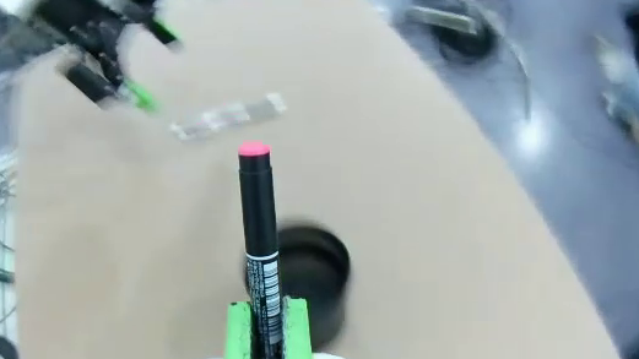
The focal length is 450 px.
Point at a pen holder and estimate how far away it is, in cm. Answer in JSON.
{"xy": [323, 278], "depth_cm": 33.9}
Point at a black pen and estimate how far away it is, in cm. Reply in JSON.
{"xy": [259, 237], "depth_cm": 11.8}
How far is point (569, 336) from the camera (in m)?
0.361
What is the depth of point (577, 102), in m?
1.579
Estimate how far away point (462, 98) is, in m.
1.643
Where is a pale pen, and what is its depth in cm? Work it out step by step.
Position in the image: (227, 115)
Edges: (173, 133), (284, 101)
Size in pixels = sqrt((284 - 173)**2 + (133 - 101)**2) = 116 px
Physical size ~ 14.4 cm
Distance = focal length * physical size / size in pixels = 450 * 14.4 / 116 = 55.9 cm
